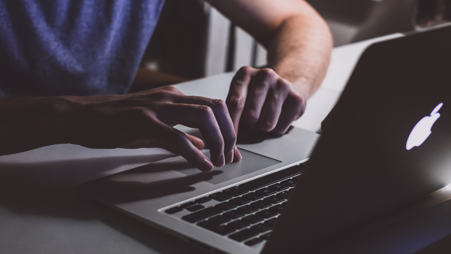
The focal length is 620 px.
### How far does the camera sit from the trackpad?
(A) 574 mm
(B) 934 mm
(A)

### How far away does the spot at pixel (25,213) sit from the point where this was shot?
(A) 863 mm
(B) 499 mm
(B)

### In the actual world, the trackpad at (231,168) is how far from the spot at pixel (25,213)?
(A) 290 mm
(B) 185 mm
(C) 118 mm
(D) 456 mm
(B)

### Could you estimate how far the spot at pixel (27,180) is from the camera?
(A) 1545 mm
(B) 547 mm
(C) 920 mm
(B)

### Let me know the depth of the spot at pixel (387,110).
(A) 432 mm
(B) 225 mm
(A)

